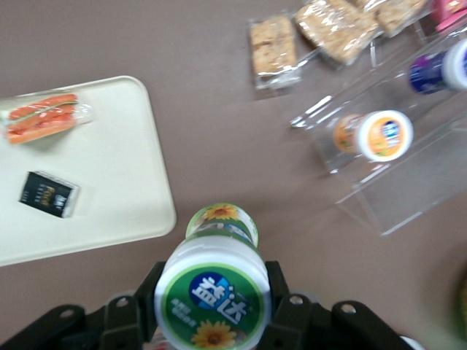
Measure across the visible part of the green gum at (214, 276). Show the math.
True size ~ 4.7 cm
Edges: (160, 276), (268, 276)
Size in pixels = 268 - 160 = 108 px
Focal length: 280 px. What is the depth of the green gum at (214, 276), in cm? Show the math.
Distance = focal length * true size / size in pixels = 280 * 4.7 / 108 = 12.2 cm
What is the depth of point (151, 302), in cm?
11.8
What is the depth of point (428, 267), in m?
0.51
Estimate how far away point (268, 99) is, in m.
0.45
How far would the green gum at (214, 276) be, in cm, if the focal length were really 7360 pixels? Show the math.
Distance = focal length * true size / size in pixels = 7360 * 4.7 / 108 = 320.3 cm
